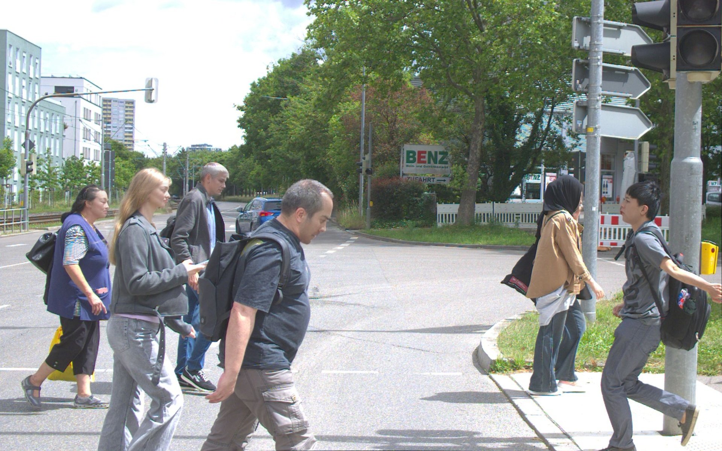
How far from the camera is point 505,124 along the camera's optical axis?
173ft

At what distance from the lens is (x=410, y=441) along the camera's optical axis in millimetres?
8198

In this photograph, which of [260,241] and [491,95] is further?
[491,95]

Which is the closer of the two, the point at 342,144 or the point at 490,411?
the point at 490,411

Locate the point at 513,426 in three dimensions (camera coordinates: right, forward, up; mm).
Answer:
(1052, 8782, -1389)

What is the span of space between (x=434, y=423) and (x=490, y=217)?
37706 millimetres

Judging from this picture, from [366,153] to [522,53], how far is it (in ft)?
49.0

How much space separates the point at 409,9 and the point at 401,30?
2.34 meters

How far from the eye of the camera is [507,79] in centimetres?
4680

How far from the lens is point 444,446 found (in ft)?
26.4

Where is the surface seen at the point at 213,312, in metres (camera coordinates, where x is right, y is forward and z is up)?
(-0.61, 5.39, -0.38)

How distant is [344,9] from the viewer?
42.8m

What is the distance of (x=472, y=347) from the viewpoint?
1316 cm

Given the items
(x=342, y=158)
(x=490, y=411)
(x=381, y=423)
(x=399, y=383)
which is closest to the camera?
(x=381, y=423)

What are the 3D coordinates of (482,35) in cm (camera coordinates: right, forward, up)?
(483, 5036, 722)

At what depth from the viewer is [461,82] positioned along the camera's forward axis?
46.7 meters

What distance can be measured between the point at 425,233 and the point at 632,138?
3068cm

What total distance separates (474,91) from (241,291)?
1635 inches

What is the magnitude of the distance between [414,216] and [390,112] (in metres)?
7.48

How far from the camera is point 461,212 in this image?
162ft

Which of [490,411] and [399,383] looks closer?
[490,411]

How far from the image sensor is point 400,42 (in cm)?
4645

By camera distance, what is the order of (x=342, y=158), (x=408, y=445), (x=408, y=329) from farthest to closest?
(x=342, y=158)
(x=408, y=329)
(x=408, y=445)
